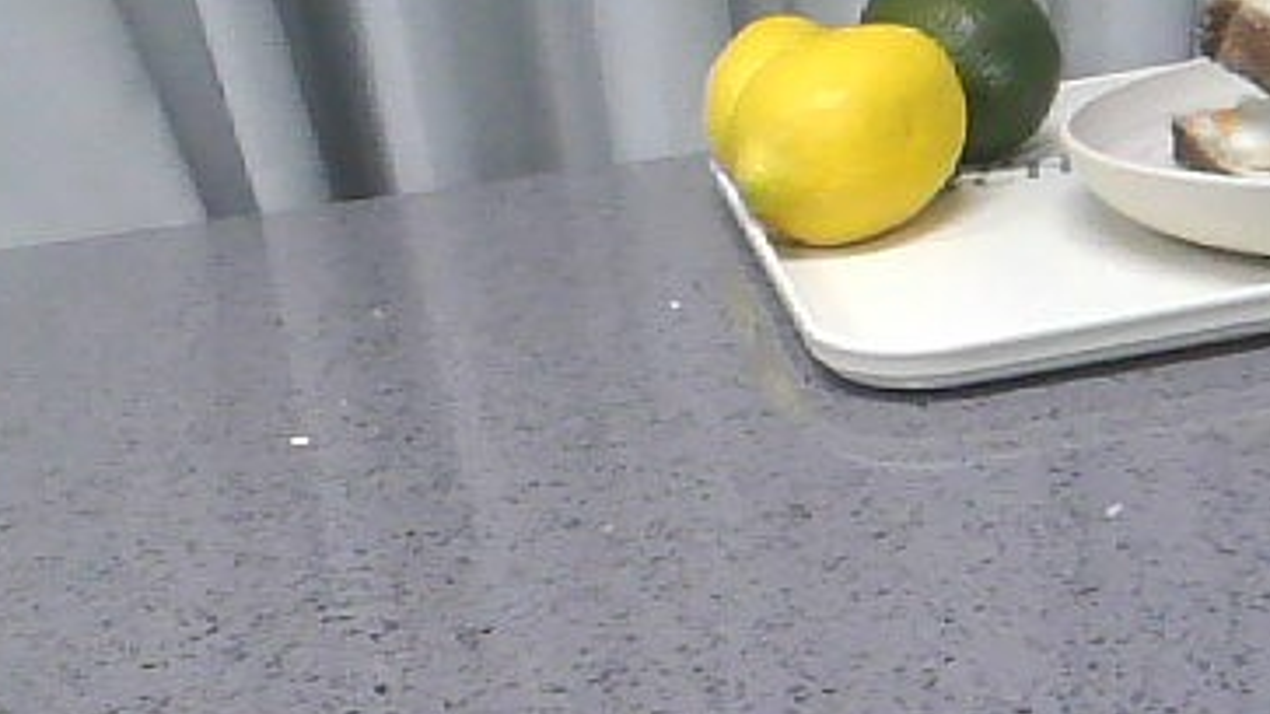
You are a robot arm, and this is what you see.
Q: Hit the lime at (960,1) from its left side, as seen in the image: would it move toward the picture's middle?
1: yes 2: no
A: 2
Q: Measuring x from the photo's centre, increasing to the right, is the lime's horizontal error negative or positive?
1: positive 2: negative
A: 1
